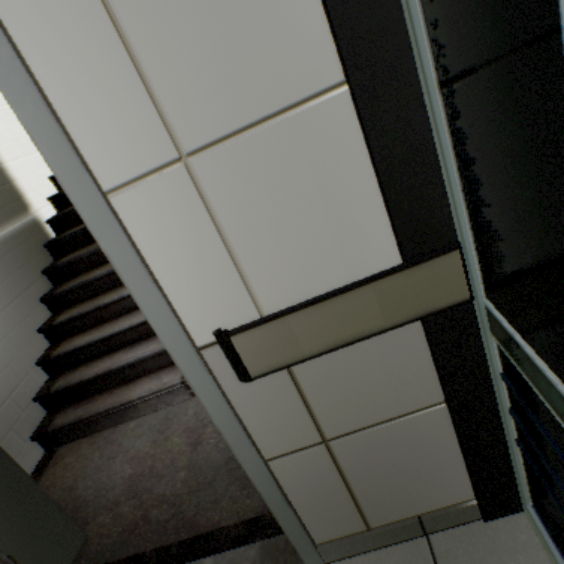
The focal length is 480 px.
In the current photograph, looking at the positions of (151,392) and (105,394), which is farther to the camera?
(105,394)

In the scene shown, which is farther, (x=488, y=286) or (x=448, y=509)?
(x=448, y=509)

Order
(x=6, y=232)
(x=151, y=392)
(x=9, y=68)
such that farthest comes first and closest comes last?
(x=6, y=232) → (x=151, y=392) → (x=9, y=68)

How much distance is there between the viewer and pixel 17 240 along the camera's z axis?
4.65 m

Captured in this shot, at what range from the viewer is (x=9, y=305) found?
13.6ft

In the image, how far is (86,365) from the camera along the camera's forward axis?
4.06m

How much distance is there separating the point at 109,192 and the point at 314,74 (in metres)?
0.58

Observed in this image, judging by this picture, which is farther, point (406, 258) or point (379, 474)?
point (379, 474)

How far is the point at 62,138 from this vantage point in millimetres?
1229

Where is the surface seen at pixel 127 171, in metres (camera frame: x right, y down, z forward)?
(-0.39, -0.27, 1.28)

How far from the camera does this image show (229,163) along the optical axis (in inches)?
50.1

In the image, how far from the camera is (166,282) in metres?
1.39

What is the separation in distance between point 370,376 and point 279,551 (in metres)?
1.05

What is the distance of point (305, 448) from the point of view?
161 centimetres

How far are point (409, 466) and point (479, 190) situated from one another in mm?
1029

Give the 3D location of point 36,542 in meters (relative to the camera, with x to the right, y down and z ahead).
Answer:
(-1.25, 1.33, 2.30)

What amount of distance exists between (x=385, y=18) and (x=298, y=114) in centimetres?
27

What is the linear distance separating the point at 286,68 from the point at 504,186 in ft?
1.89

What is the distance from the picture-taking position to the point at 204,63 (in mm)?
1195

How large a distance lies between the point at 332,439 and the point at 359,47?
3.77ft

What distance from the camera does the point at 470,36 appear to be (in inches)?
34.5

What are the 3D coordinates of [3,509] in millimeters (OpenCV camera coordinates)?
(-1354, 1111, 2224)

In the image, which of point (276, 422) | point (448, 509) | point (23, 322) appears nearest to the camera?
point (276, 422)
